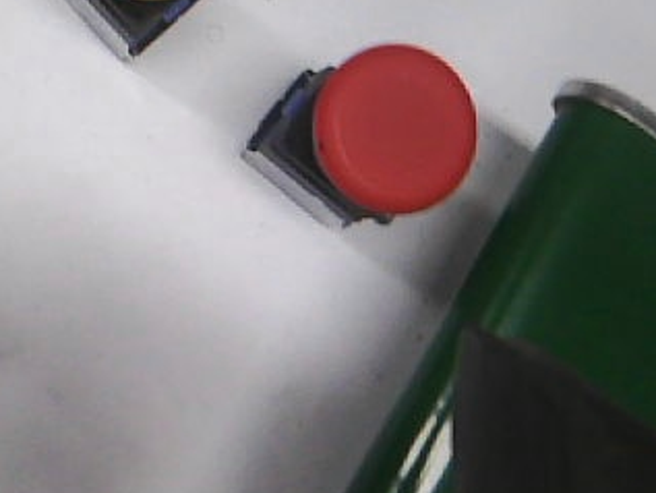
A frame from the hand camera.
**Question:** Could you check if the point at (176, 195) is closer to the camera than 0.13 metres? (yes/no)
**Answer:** No

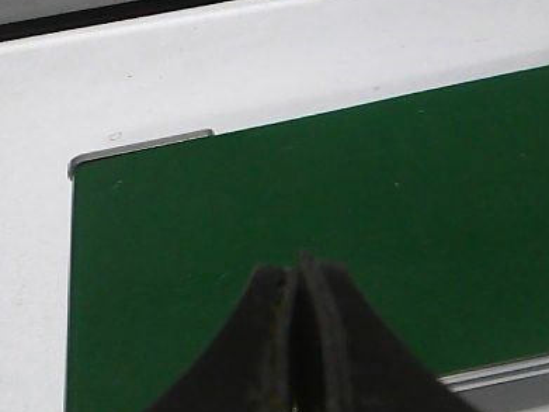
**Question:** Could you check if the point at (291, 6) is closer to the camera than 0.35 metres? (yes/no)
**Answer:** No

